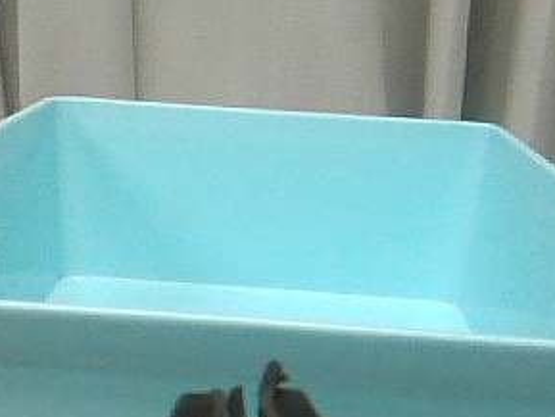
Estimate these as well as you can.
<question>camera to point (x=47, y=210) distance pls
Give it in millimetres. Answer in JSON.</question>
<answer>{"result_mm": 481}</answer>
<question>How much more remote from the camera is point (x=317, y=93) than point (x=29, y=116)? Give it in millimetres. Answer in JSON.</question>
<answer>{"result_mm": 227}</answer>
<question>What's the camera depth reading for point (x=388, y=27)? Give it in millimetres. Answer in JSON.</question>
<answer>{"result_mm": 683}</answer>
<question>How far are point (x=450, y=45) and point (x=29, y=116) from each other? Give it in millimetres. Answer in JSON.</question>
<answer>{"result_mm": 339}</answer>
<question>Straight-line distance, point (x=477, y=218) to point (x=47, y=210)? Give it in millimetres. Answer in JSON.</question>
<answer>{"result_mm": 222}</answer>
<question>distance camera point (x=45, y=81)
Give it in millimetres. Answer in JSON.</question>
<answer>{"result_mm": 658}</answer>
